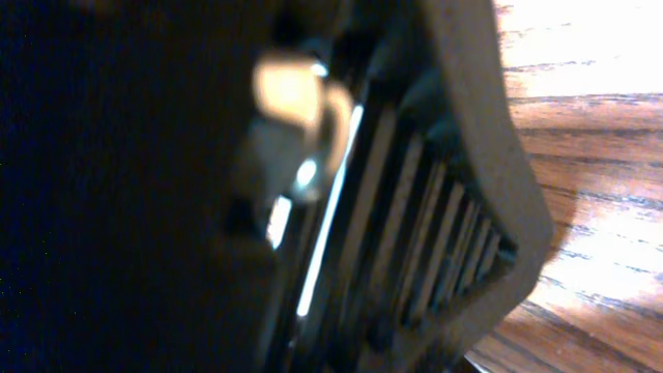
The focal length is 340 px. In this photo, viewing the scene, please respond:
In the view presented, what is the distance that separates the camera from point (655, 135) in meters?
0.066

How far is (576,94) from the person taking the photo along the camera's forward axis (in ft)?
0.243

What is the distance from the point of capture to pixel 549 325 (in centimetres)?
8.2

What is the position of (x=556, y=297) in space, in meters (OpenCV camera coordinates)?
(0.055, 0.027, 0.080)

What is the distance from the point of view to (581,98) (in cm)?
7.4

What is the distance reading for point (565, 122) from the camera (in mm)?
76

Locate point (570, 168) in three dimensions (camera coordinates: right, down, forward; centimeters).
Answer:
(5.5, -0.4, 7.6)

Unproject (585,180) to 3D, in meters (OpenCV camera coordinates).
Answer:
(0.058, -0.001, 0.075)

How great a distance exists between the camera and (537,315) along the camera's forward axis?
0.272 ft

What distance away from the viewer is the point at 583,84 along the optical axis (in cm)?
7.3

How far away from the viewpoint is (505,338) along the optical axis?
89 mm

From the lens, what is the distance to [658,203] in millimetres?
67
